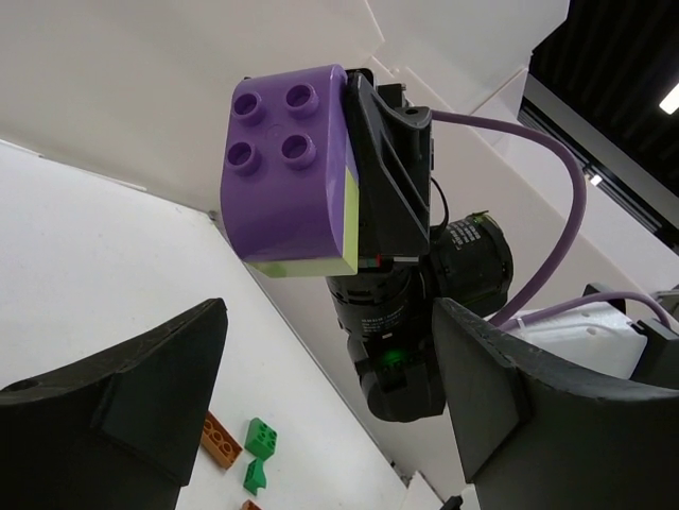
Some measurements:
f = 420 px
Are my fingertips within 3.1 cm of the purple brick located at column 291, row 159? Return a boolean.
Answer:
false
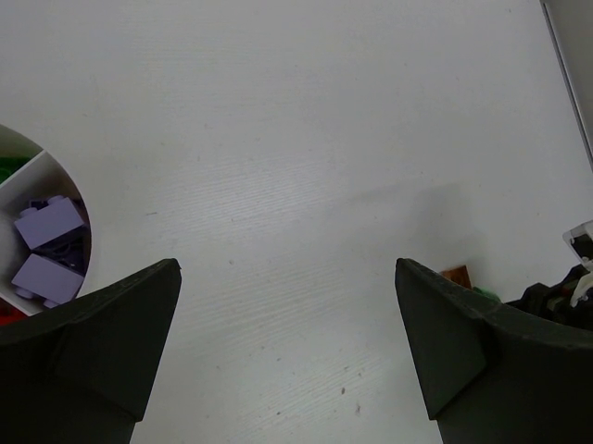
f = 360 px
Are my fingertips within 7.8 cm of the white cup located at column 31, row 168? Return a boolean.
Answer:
false
